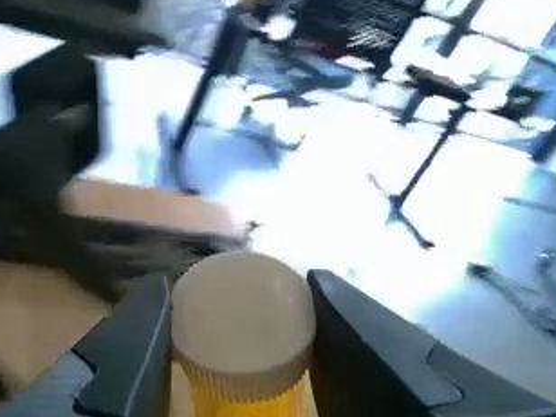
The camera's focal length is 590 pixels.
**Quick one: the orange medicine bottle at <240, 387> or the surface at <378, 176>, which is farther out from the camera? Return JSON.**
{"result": "surface at <378, 176>"}

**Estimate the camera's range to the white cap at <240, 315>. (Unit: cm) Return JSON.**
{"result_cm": 10.0}

